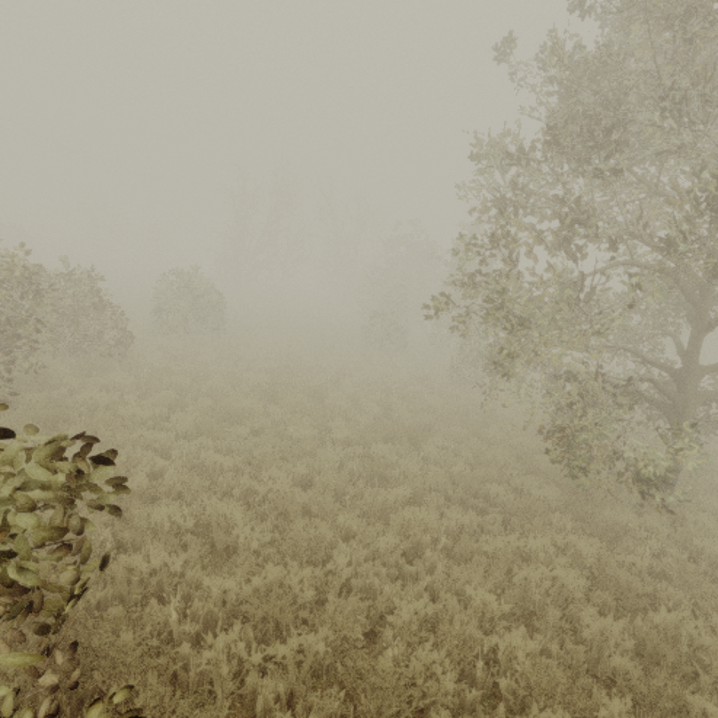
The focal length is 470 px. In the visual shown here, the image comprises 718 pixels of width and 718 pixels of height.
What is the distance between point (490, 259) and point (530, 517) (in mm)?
16898

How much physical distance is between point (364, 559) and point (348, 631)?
3.97 feet

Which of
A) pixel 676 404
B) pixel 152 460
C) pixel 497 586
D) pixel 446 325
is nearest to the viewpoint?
pixel 497 586

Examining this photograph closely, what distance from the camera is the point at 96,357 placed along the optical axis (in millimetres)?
12413

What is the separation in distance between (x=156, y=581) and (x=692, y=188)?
28.9 ft

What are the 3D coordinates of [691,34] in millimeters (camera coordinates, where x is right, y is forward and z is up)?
(4427, 5764, 4326)

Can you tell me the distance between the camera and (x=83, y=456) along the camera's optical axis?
3.13m

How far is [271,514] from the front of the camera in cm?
686

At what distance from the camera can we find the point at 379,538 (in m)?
6.66

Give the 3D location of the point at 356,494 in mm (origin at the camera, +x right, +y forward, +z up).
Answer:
(-34, 8306, -2335)

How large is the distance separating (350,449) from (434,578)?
376cm

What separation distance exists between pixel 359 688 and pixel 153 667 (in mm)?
1800

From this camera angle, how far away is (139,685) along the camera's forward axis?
170 inches

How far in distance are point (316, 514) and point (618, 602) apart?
4423mm

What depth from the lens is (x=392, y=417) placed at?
13.4 m

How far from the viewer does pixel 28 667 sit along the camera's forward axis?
3568 mm

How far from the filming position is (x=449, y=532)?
754 cm

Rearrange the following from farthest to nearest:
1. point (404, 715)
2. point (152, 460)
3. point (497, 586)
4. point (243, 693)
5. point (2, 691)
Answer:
1. point (152, 460)
2. point (497, 586)
3. point (243, 693)
4. point (404, 715)
5. point (2, 691)

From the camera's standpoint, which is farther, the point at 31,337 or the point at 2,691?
the point at 31,337

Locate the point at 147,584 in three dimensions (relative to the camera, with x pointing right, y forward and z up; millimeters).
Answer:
(-2337, 5464, -2492)

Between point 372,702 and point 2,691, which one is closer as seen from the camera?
point 2,691

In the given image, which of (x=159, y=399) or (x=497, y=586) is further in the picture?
(x=159, y=399)
